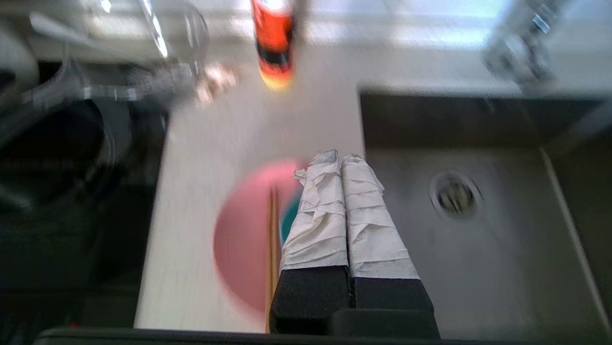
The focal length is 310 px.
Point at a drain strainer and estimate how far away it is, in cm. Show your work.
Pixel: (455, 195)
Edge pixels: (430, 194), (479, 194)
Apparent span = 479 - 430 = 49 px
Physical span: about 11.0 cm
Distance = focal length * physical span / apparent span = 310 * 11.0 / 49 = 69.6 cm
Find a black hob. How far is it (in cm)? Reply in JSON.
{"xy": [79, 163], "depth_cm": 43.1}
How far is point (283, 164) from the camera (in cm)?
42.5
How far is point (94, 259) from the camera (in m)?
0.38
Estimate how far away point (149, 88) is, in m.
0.42
